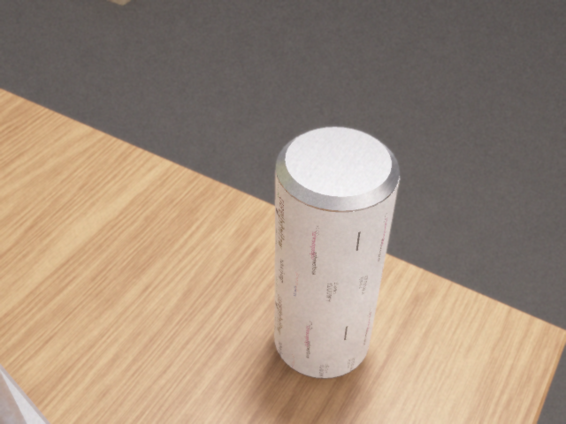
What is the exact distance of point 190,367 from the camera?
37.2 centimetres

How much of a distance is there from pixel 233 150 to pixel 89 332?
4.014 ft

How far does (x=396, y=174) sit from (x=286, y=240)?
0.186 feet

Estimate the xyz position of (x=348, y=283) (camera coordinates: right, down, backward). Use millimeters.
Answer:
(29, 32, -308)

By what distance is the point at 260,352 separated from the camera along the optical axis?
0.380 meters

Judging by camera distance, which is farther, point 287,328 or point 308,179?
point 287,328

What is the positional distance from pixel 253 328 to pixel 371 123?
1334mm

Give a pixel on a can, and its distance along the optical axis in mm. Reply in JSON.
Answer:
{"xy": [330, 246], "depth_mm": 290}

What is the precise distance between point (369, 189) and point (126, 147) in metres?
0.274

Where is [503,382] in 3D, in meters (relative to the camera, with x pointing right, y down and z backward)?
(0.119, 0.092, -0.368)

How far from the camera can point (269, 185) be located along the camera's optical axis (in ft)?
4.948

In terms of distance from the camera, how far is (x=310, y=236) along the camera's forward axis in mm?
289

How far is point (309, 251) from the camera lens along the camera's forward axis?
0.971 ft

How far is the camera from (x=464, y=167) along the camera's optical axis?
156.1 centimetres

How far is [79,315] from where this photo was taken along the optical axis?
1.297 feet

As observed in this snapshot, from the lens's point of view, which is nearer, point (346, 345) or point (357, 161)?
point (357, 161)

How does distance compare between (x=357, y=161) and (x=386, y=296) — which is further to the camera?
(x=386, y=296)

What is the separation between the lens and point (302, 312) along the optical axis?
0.328 metres
